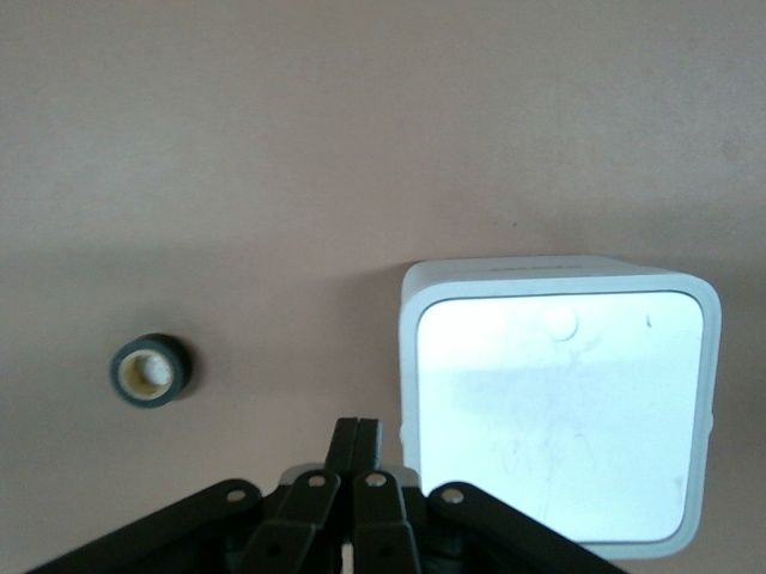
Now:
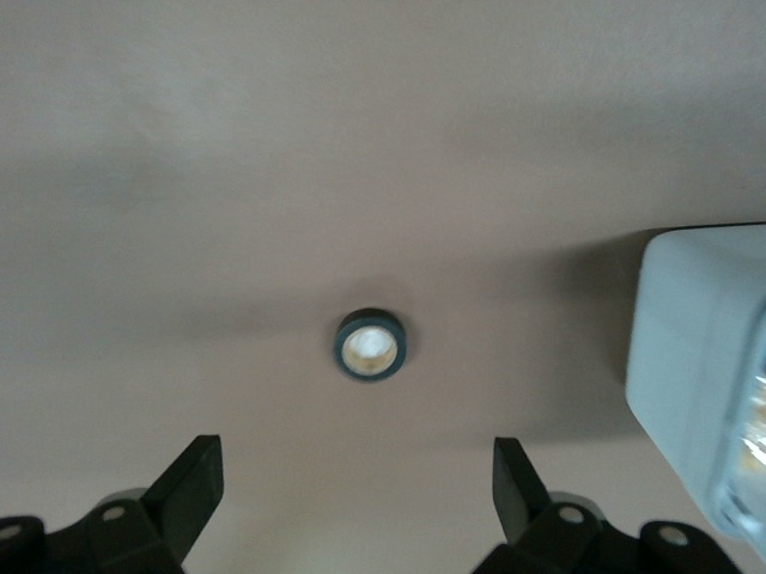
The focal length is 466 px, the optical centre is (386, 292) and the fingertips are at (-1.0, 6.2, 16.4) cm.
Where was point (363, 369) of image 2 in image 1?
[139, 394]
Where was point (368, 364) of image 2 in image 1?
[145, 388]
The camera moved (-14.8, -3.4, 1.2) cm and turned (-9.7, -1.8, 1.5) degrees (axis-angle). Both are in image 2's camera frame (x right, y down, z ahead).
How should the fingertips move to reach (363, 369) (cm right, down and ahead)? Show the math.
Same point in image 1: (139, 394)
Lens distortion: small
With the camera's turn undone = (139, 394) rotated by (9.7, 1.8, -1.5) degrees = (164, 319)
Shift in x = 164 − 363 = -199 px
Pixels from centre = 164 − 386 = -222 px
Depth = (focal length × move right − pixels from centre × move ahead) / shift = (466 × (-14.8) − (-222) × 1.2) / (-199) = (-6896.8 − (-266.4)) / (-199) = -6630.4 / (-199) = 33.3 cm
Right of the camera = (x − centre x) × depth / focal length = (363 − 386) × 33.3 / 466 = -1.6 cm
Down from the camera = (y − centre y) × depth / focal length = (369 − 292) × 33.3 / 466 = 5.5 cm
Offset = (right, down, depth) − fingertips = (-1.6, 5.5, 33.3) − (-1.0, 6.2, 16.4) = (-0.6, -0.7, 16.9) cm
Between the fingers? no
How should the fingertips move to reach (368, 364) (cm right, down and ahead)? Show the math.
Same point in image 1: (145, 388)
Lens distortion: small
With the camera's turn undone = (145, 388) rotated by (9.7, 1.8, -1.5) degrees = (170, 313)
Shift in x = 170 − 368 = -198 px
Pixels from centre = 170 − 386 = -216 px
Depth = (focal length × move right − pixels from centre × move ahead) / shift = (466 × (-14.8) − (-216) × 1.2) / (-198) = (-6896.8 − (-259.2)) / (-198) = -6637.6 / (-198) = 33.5 cm
Right of the camera = (x − centre x) × depth / focal length = (368 − 386) × 33.5 / 466 = -1.3 cm
Down from the camera = (y − centre y) × depth / focal length = (364 − 292) × 33.5 / 466 = 5.2 cm
Offset = (right, down, depth) − fingertips = (-1.3, 5.2, 33.5) − (-1.0, 6.2, 16.4) = (-0.3, -1.0, 17.1) cm
Between the fingers? no
